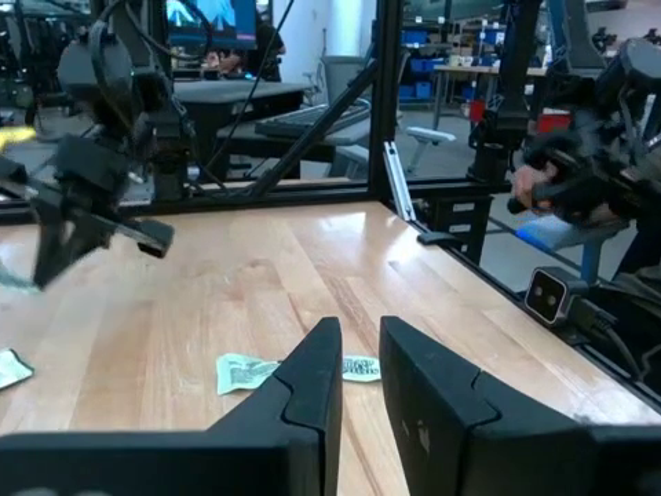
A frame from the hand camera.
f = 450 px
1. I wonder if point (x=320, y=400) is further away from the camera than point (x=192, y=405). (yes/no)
No
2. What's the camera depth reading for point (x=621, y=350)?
38.2 centimetres
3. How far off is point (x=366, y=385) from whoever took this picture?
35.6 centimetres
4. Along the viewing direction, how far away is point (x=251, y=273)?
53.6 centimetres
